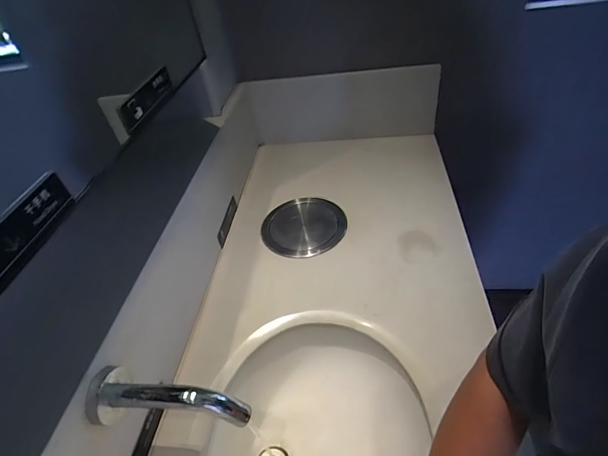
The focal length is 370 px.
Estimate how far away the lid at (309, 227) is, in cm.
87.1
